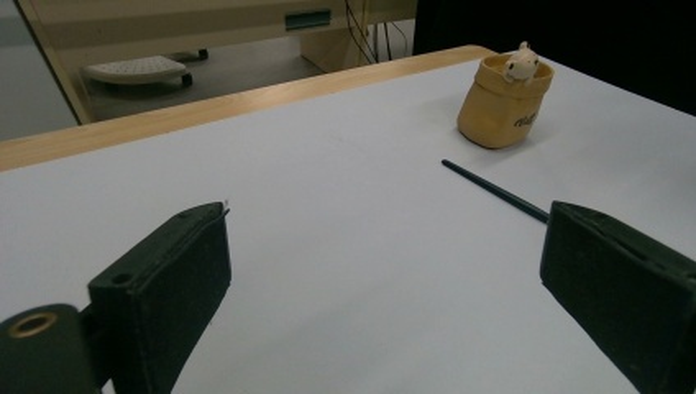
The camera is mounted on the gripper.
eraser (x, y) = not in this picture
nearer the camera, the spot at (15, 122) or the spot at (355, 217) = the spot at (355, 217)
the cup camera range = 14 in
